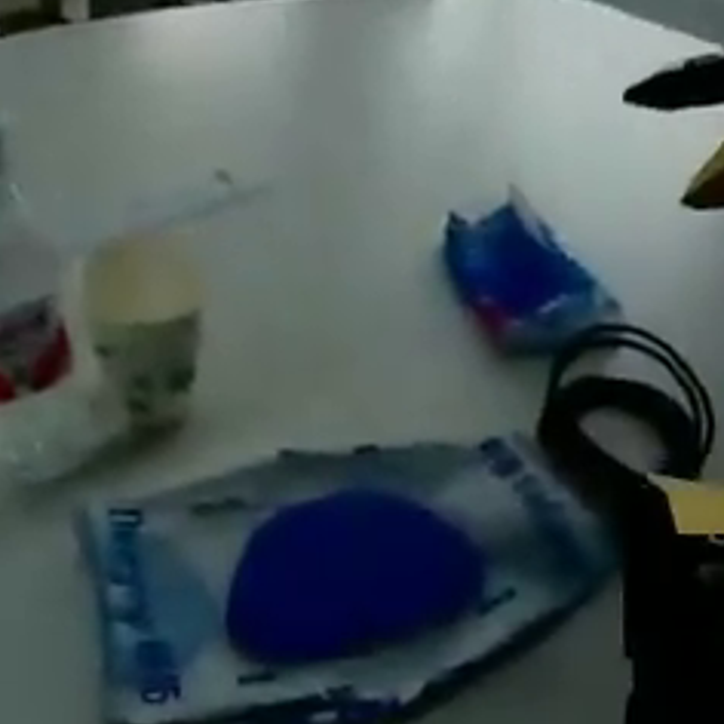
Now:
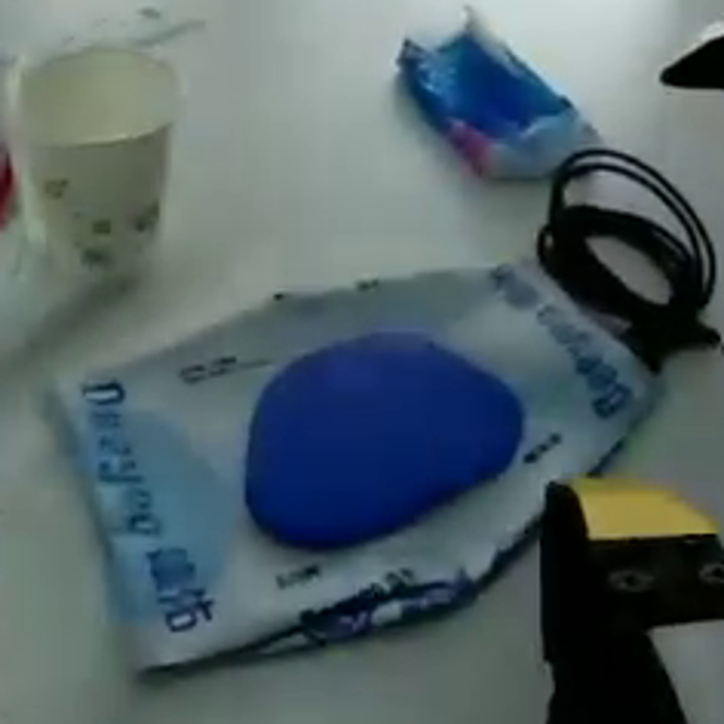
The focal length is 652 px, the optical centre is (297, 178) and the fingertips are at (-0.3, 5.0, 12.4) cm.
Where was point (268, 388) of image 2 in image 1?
[260, 528]
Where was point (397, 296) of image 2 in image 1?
[389, 460]
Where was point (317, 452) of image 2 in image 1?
[293, 584]
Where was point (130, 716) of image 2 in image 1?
out of view
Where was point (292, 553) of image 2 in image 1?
[255, 660]
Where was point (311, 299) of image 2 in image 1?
[313, 456]
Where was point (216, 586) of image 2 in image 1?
[187, 675]
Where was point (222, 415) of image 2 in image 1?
[219, 545]
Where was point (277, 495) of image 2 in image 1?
[252, 614]
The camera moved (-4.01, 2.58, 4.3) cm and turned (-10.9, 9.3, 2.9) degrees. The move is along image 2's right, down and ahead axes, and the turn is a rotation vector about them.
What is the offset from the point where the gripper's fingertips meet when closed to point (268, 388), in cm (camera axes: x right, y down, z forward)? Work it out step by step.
Same point in image 1: (260, 528)
Lens distortion: significant, but it mostly cancels in the depth
With the camera's turn undone = (260, 528) rotated by (10.9, -9.3, -2.9) degrees = (173, 390)
Disparity in x = 173 - 268 = -95 px
Pixels from centre = 173 - 297 = -124 px
Depth = (focal length * move right - pixels from centre * move ahead) / disparity = (652 * (-4.01) - (-124) * 4.3) / (-95) = (-2614.52 - (-533.2)) / (-95) = -2081.32 / (-95) = 21.9 cm
Right of the camera ~ -1.0 cm
Down from the camera ~ 7.3 cm
From the fingertips = (right, down, depth) - fingertips = (-1.0, 7.3, 21.9) - (-0.3, 5.0, 12.4) = (-0.7, 2.3, 9.5) cm
Between the fingers? no
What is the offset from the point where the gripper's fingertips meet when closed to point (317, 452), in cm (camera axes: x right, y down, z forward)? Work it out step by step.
Same point in image 1: (293, 584)
Lens distortion: significant, but it mostly cancels in the depth
With the camera's turn undone = (293, 584) rotated by (10.9, -9.3, -2.9) degrees = (207, 434)
Disparity in x = 207 - 317 = -110 px
Pixels from centre = 207 - 297 = -90 px
Depth = (focal length * move right - pixels from centre * move ahead) / disparity = (652 * (-4.01) - (-90) * 4.3) / (-110) = (-2614.52 - (-387)) / (-110) = -2227.52 / (-110) = 20.3 cm
Right of the camera ~ 0.7 cm
Down from the camera ~ 9.0 cm
From the fingertips = (right, down, depth) - fingertips = (0.7, 9.0, 20.3) - (-0.3, 5.0, 12.4) = (1.0, 4.0, 7.9) cm
Between the fingers? no
